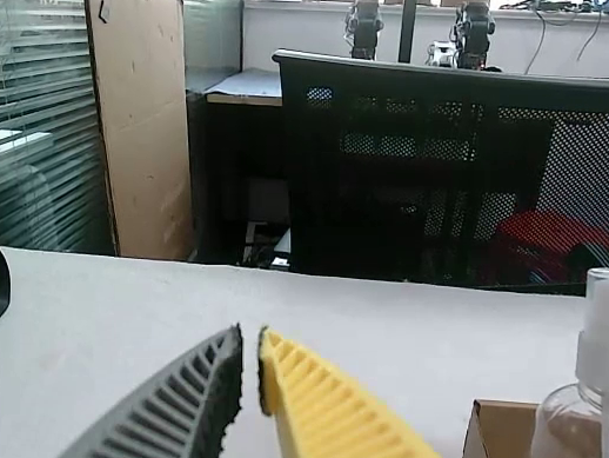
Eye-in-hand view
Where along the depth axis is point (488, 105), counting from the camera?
615 mm.

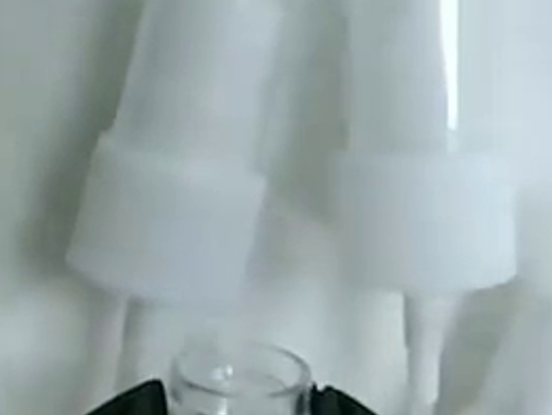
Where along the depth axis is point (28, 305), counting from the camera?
140 mm.

